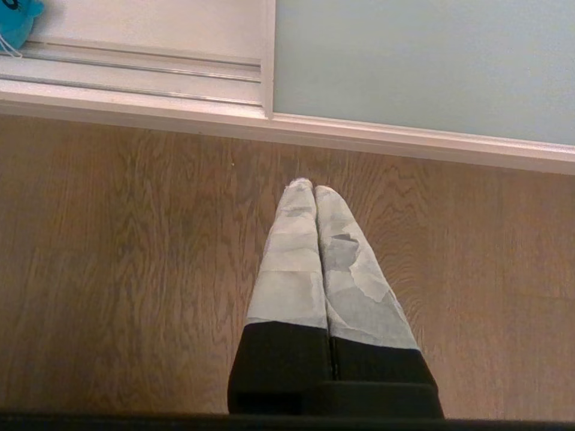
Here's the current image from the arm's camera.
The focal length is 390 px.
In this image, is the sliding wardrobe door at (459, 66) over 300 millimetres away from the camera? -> Yes.
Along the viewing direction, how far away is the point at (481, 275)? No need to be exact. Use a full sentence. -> From the lens, the point at (481, 275) is about 684 millimetres away.
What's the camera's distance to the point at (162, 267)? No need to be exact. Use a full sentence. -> Looking through the camera, the point at (162, 267) is about 636 millimetres away.
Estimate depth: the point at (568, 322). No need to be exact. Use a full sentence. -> The estimated depth of the point at (568, 322) from the camera is 690 millimetres.
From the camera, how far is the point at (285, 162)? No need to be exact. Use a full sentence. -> Along the camera's viewing axis, the point at (285, 162) is 682 millimetres out.
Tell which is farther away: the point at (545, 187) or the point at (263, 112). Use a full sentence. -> Checking the point at (545, 187) against the point at (263, 112), the farther from the camera turns out to be the point at (545, 187).
